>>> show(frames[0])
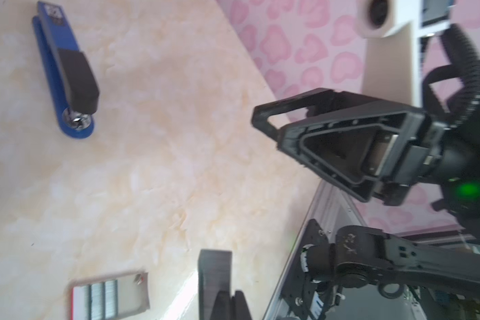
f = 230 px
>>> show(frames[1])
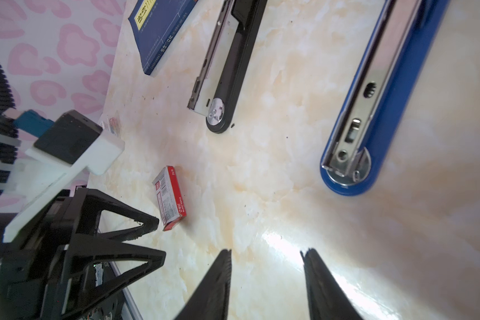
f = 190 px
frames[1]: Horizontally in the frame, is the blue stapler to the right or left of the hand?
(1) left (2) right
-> 2
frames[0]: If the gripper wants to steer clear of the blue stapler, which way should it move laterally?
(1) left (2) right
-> 2
